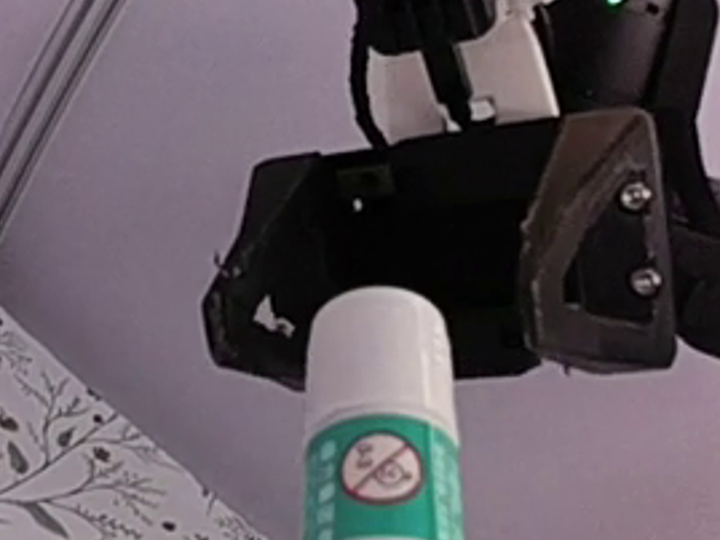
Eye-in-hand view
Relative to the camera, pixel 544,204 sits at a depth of 18.4 centimeters.
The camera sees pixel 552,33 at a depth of 29.6 centimeters.
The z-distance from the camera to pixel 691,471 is 64.3 centimeters.
